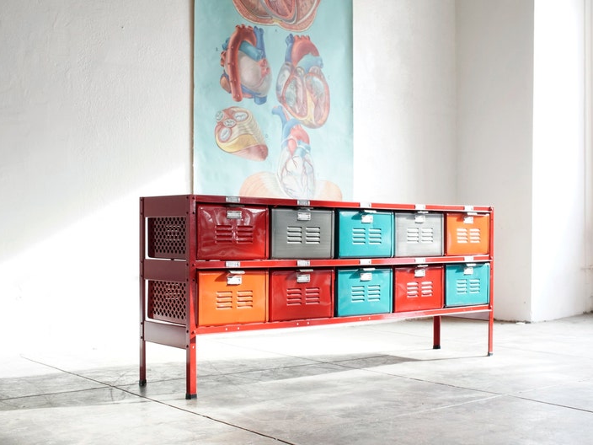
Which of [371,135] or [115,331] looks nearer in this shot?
[115,331]

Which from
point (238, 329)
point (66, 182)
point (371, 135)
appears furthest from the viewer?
point (371, 135)

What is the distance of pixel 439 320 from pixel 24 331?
3500 millimetres

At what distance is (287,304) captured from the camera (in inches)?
198

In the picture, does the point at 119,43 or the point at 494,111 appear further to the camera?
the point at 494,111

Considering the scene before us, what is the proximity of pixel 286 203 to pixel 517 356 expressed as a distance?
2.60m

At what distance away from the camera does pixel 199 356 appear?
6.08 m

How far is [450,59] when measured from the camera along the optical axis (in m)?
9.44

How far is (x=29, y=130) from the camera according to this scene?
6077mm

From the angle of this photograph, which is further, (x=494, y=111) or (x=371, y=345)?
(x=494, y=111)

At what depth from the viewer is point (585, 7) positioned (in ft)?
31.4

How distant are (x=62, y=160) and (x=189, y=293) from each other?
93.9 inches

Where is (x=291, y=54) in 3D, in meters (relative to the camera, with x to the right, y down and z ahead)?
(-0.05, -1.74, 7.73)

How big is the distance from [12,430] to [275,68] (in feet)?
15.8

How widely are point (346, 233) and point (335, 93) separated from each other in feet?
10.3

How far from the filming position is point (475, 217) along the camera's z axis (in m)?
6.25

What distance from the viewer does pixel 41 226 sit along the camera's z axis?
6151 millimetres

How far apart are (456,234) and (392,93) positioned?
3.12 meters

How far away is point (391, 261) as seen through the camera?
5.62 meters

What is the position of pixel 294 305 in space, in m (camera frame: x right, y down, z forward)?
(-0.01, 0.56, 5.07)

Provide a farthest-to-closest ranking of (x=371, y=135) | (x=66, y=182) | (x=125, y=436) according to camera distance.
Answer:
(x=371, y=135), (x=66, y=182), (x=125, y=436)

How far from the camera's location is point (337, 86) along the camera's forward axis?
8140mm

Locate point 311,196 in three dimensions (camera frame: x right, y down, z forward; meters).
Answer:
(0.16, -0.27, 7.89)
